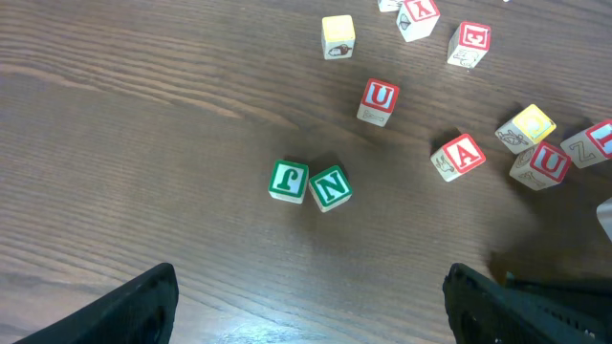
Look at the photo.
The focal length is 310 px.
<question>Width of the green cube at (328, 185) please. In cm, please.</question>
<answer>roughly 3.1 centimetres</answer>
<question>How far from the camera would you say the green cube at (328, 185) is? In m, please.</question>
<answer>roughly 0.268 metres</answer>
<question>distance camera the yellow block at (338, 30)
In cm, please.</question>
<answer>roughly 31.0 centimetres</answer>
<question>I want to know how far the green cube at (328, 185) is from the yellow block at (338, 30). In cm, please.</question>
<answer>roughly 16.1 centimetres</answer>
